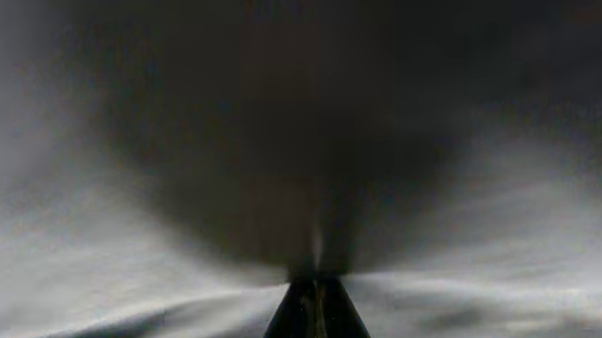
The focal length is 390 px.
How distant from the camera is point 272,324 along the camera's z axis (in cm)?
7.2

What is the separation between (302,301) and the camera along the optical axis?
0.265 ft

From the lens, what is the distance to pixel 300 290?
8.6 cm

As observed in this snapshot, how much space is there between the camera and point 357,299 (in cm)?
10.5

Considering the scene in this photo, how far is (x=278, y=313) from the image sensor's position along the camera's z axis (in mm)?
76

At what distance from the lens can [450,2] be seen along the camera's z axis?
5.4 cm

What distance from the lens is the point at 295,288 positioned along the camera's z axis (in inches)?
3.41
